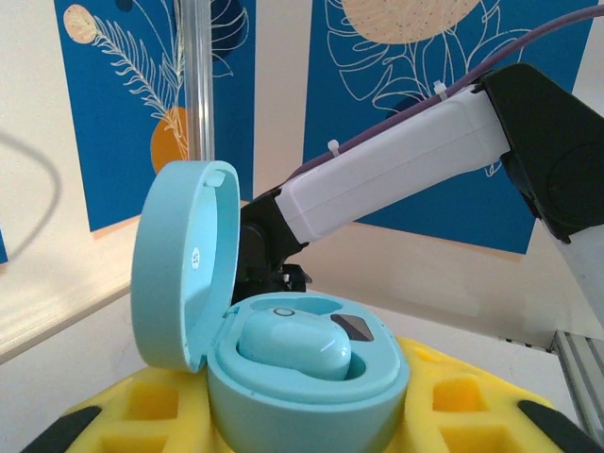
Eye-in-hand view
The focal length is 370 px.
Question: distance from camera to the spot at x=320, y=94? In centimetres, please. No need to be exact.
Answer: 68 centimetres

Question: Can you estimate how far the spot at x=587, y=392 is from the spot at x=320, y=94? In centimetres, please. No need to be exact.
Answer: 62 centimetres

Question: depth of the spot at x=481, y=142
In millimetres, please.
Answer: 261 millimetres

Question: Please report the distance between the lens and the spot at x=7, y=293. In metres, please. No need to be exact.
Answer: 0.50 metres

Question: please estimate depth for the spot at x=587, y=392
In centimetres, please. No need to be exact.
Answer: 50 centimetres

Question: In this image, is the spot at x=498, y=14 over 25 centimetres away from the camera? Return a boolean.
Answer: True

